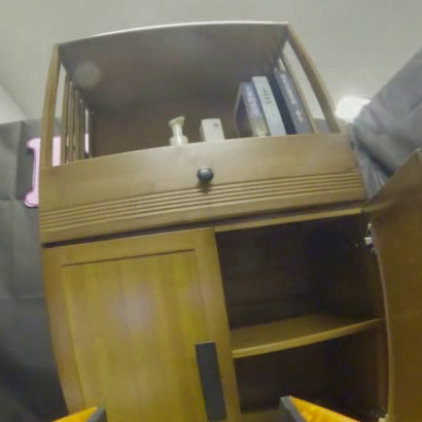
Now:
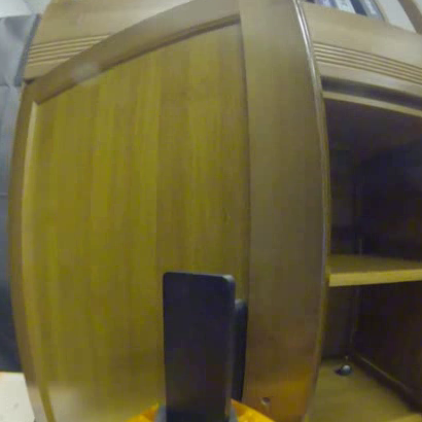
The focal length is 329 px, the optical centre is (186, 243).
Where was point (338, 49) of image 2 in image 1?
[244, 185]
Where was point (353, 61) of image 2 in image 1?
[256, 191]
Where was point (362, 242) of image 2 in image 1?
[318, 303]
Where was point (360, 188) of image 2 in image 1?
[308, 258]
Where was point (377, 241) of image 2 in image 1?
[326, 300]
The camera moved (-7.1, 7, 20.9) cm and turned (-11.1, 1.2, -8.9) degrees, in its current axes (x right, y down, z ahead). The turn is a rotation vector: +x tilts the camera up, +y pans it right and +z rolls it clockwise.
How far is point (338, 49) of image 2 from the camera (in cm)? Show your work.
In image 1: (244, 185)
Lens distortion: too large to triangulate
Depth by eye: about 30.6 cm
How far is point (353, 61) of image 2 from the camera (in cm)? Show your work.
In image 1: (256, 191)
Lens distortion: too large to triangulate
Depth by eye: about 30.7 cm
